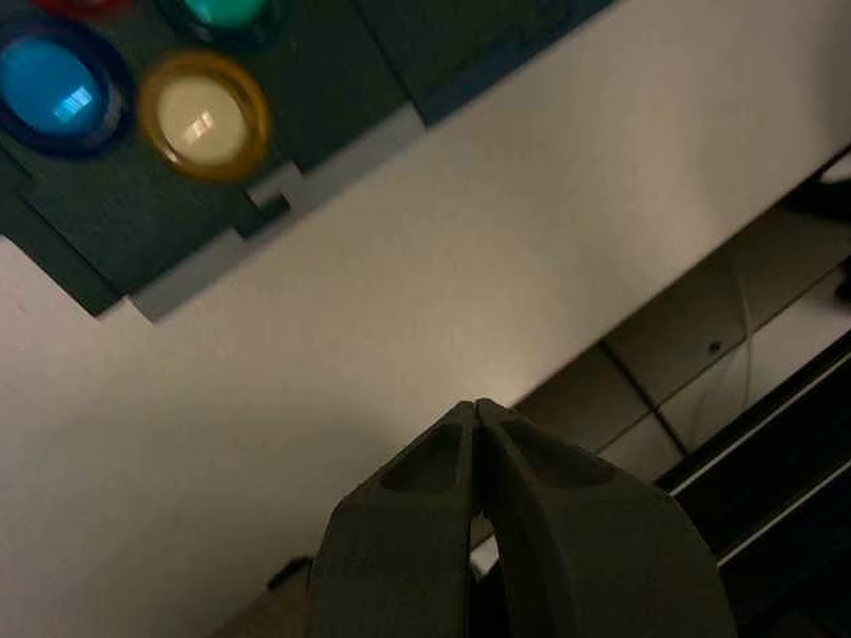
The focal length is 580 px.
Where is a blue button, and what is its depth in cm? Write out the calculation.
Position in the image: (51, 92)
Edge pixels: (19, 119), (79, 60)
Apparent size = √((79 - 19)² + (119 - 60)²) = 84 px
Real size ≈ 2.0 cm
Distance from the camera = focal length · real size / apparent size = 580 · 2.0 / 84 = 13.8 cm
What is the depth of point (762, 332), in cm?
45.0
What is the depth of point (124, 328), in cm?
25.2
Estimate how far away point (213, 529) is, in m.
0.304
